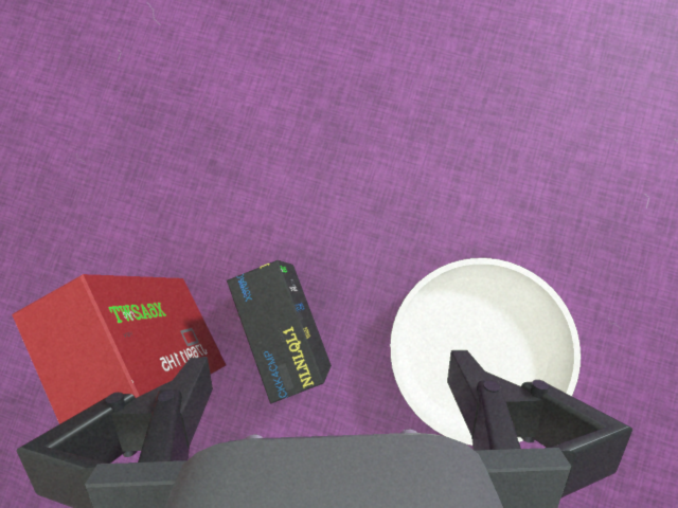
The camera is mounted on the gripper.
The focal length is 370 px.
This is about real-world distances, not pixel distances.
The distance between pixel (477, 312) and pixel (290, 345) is 0.096 meters.
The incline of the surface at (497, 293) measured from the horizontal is 0 degrees.
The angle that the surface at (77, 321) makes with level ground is 0 degrees.
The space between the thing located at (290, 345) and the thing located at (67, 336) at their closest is 0.028 meters.
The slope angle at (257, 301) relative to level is 0 degrees.
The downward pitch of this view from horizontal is 84 degrees.
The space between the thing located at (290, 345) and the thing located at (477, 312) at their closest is 0.031 meters.
